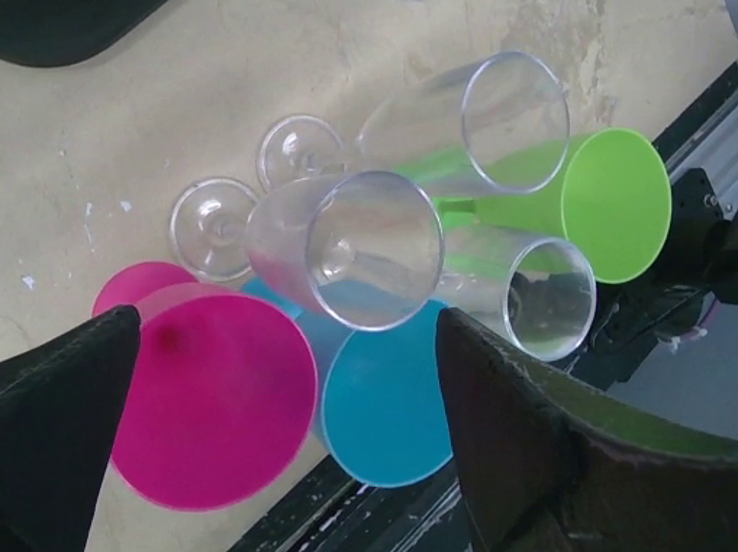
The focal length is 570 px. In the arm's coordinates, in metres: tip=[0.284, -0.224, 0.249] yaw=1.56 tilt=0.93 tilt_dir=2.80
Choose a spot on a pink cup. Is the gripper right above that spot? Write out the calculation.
Pink cup: at (219, 407)
Spot straight below the gripper: (218, 295)
Gap right in the image ≈ 0.015 m
Gap up in the image ≈ -0.060 m
Image right, in the arm's axes = (cos(yaw), sin(yaw)) = (cos(1.56), sin(1.56)) = (0.011, 1.000)
Image up, in the arm's axes = (-sin(yaw), cos(yaw)) = (-1.000, 0.011)
Move = gap right × image right + gap up × image up = 0.015 × (0.011, 1.000) + (-0.060) × (-1.000, 0.011) = (0.060, 0.014) m
Goal = tip + move = (0.284, -0.224) + (0.060, 0.014) = (0.344, -0.210) m
Distance to move = √(0.060² + 0.014²) = 0.062 m
Lined up (within 0.02 m)? 0.062 ≥ 0.02, so no
